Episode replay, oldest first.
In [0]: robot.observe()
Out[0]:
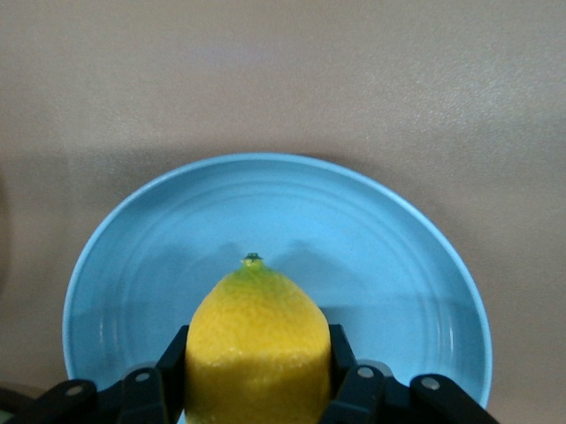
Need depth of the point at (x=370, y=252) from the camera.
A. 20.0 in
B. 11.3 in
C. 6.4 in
C
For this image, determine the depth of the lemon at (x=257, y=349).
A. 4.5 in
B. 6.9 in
A
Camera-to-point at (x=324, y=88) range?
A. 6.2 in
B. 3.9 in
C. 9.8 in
A
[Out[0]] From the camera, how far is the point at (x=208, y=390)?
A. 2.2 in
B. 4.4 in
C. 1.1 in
B
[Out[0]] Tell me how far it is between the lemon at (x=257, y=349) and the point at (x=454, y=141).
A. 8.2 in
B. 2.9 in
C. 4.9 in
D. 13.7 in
C
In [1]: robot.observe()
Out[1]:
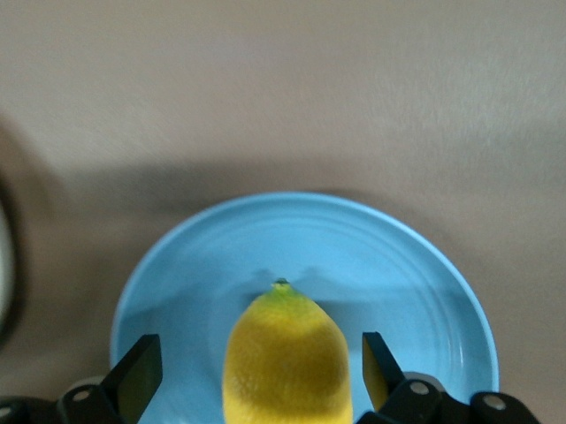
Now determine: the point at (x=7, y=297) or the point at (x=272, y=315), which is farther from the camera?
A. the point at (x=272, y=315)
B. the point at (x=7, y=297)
B
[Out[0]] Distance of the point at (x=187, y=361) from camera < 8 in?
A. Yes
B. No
A
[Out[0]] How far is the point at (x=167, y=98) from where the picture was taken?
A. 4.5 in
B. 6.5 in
B
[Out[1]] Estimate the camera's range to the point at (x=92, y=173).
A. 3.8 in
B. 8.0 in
B
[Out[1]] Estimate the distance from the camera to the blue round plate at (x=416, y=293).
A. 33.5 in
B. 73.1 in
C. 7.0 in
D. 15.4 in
C
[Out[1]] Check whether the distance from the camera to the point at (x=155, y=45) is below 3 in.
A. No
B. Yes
A
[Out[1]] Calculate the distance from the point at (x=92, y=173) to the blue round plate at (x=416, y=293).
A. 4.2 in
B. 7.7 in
B
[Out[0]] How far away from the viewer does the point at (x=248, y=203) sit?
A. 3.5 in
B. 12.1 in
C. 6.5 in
C
